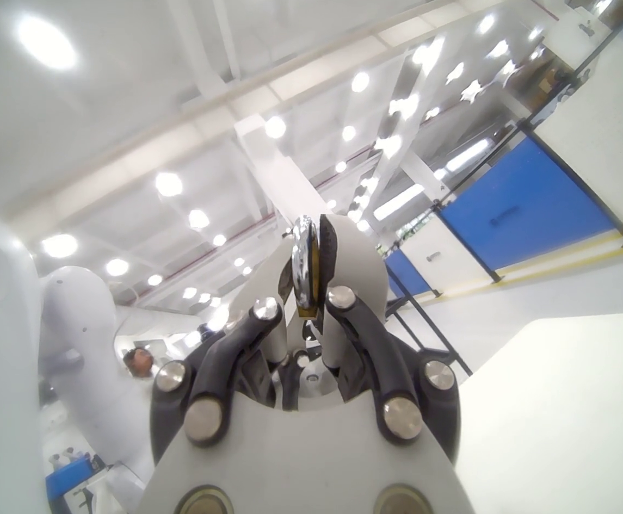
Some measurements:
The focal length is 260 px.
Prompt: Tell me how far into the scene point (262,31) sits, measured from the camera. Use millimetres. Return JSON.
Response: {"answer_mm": 2690}

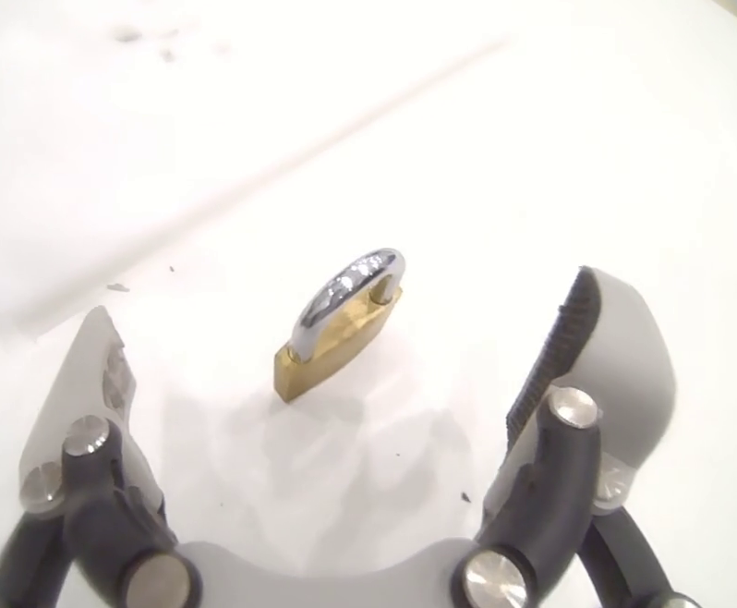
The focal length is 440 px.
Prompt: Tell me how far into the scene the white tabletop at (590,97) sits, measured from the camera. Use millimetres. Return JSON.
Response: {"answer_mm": 256}

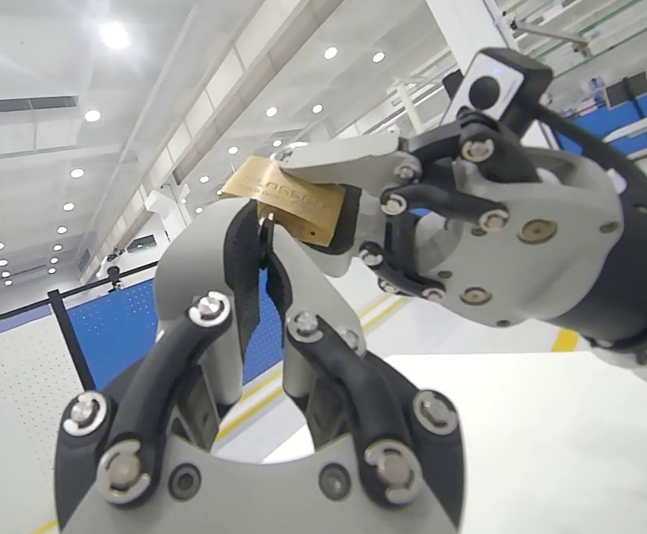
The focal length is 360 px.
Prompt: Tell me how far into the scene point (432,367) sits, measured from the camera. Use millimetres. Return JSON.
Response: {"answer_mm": 671}

